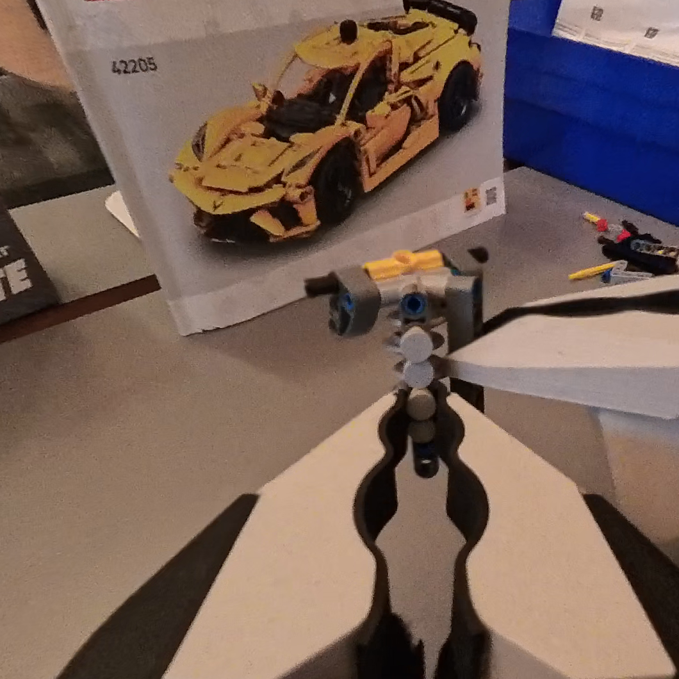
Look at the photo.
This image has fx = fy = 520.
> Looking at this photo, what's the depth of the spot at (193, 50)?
about 277 millimetres
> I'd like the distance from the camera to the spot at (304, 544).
about 81 millimetres
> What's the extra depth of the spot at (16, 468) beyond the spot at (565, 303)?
about 129 millimetres
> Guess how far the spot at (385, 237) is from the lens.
about 380 millimetres
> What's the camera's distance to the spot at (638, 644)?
about 56 millimetres
